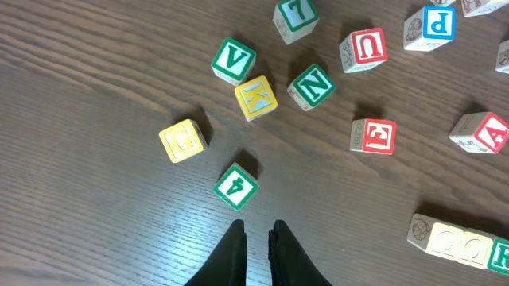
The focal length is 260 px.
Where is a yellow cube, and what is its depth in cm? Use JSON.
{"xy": [253, 92], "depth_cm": 22.6}
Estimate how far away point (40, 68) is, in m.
0.248
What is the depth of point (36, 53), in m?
0.248
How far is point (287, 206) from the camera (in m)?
0.260
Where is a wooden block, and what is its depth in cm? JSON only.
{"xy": [313, 86], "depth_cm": 22.8}
